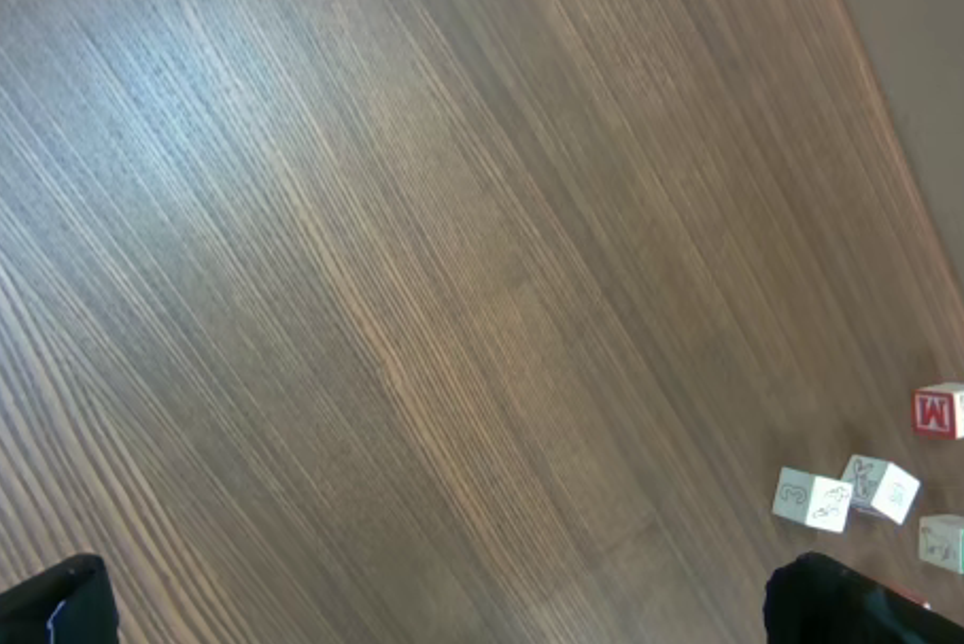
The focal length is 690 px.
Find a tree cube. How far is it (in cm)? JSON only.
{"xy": [950, 407], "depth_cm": 44.3}
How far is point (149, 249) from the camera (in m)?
0.33
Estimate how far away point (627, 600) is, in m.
0.41
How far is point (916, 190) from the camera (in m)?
0.47
